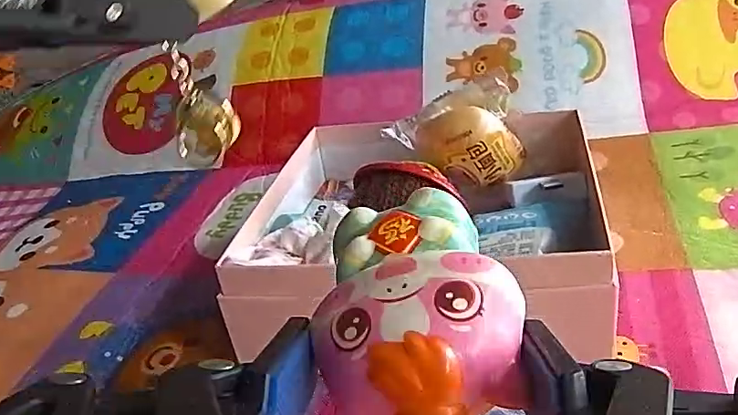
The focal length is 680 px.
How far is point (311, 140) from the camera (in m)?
0.495
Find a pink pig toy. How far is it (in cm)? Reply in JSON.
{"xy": [414, 345], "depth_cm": 11.0}
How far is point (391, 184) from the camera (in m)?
0.408
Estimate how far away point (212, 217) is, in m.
0.549
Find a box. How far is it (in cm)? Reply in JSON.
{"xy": [572, 291], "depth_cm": 30.8}
